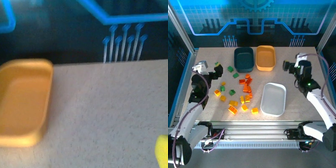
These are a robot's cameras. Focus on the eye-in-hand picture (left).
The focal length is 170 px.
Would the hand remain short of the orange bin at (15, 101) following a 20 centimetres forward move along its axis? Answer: Yes
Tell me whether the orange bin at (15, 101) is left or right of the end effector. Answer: Left
